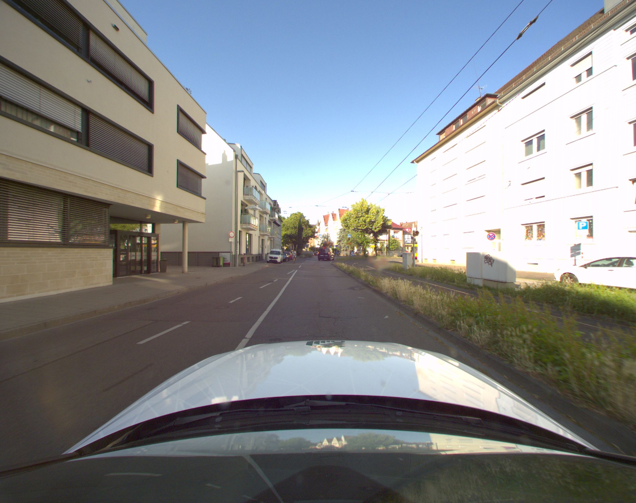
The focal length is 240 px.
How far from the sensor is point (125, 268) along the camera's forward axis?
12.8 meters

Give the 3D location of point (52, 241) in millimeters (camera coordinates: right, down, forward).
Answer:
(-8762, -290, 7717)

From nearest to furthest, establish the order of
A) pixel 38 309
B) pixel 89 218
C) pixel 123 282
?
pixel 38 309 < pixel 89 218 < pixel 123 282

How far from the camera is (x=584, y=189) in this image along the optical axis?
45.3 feet

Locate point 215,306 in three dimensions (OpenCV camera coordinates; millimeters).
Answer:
(-3085, 1607, 6848)

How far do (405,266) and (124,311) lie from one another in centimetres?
1569

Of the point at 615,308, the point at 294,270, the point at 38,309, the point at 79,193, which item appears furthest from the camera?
the point at 294,270

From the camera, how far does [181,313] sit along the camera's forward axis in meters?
6.18

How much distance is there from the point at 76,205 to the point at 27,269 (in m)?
2.74

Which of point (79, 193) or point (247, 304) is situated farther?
point (79, 193)

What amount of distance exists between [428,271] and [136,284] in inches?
587

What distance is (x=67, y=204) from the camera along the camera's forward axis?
8.23m

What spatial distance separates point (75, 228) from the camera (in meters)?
8.49

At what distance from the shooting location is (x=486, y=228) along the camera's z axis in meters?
20.3

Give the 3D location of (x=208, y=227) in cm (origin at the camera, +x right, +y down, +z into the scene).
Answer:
(-1068, -206, 2237)

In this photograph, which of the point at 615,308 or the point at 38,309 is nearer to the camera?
the point at 615,308

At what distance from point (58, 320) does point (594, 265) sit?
17776 millimetres

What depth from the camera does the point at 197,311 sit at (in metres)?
6.43

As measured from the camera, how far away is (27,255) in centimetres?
703

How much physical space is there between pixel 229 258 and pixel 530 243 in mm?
23589

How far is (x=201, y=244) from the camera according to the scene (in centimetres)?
2263

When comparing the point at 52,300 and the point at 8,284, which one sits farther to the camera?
the point at 52,300

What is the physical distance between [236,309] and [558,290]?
29.4 ft
